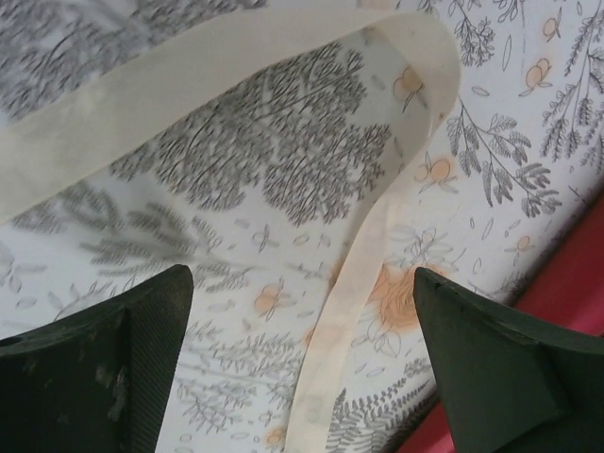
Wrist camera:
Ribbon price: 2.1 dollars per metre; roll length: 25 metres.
How far is the cream ribbon at pixel x=189, y=75 from the end of the gripper fingers?
approx. 3.3 inches
In gripper-forward terms, how far away is the point at pixel x=575, y=273 from the tips?
approx. 1.4 inches
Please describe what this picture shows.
The picture shows a pale ribbon curving across a white surface with a grey and orange botanical print, with two dark gripper fingers at the lower edge and a red object at the right.
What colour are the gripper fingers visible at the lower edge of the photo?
Black or very dark grey.
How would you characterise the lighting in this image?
The lighting is rather dim and soft, and the scene appears somewhat muted.
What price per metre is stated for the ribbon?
The stated price of the ribbon is 2.1 dollars per metre.
